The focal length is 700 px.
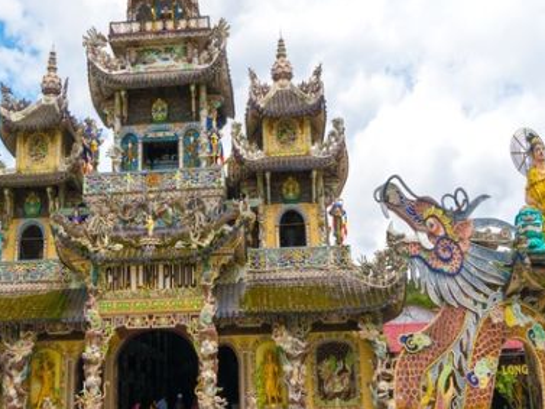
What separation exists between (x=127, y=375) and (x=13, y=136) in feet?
31.0

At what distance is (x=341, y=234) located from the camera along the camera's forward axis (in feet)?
75.0

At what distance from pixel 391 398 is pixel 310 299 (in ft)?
10.7

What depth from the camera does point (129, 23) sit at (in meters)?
25.4

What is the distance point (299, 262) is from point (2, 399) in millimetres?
9620

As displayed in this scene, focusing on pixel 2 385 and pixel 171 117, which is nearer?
pixel 2 385

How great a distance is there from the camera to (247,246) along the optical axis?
2234 centimetres

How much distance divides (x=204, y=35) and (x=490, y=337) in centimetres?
1428

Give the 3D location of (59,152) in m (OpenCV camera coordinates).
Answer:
(-7.51, -1.83, 24.13)

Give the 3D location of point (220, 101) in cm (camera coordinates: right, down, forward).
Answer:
(-189, -372, 2510)

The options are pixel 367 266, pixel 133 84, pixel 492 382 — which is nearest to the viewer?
pixel 492 382

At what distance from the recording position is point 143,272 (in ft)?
64.0

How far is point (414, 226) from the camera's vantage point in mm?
18149

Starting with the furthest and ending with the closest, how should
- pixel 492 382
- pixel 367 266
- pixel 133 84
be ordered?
pixel 133 84 → pixel 367 266 → pixel 492 382

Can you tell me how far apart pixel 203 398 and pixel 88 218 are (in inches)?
244

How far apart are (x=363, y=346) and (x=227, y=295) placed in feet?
13.4

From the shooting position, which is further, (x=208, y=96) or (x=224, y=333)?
(x=208, y=96)

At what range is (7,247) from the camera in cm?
2328

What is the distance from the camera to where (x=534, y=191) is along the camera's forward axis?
21072mm

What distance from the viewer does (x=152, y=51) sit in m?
25.5

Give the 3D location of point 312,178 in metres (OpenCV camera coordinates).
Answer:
(1.32, -0.87, 23.23)

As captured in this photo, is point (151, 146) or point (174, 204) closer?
point (174, 204)

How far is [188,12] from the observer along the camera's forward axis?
89.4 ft
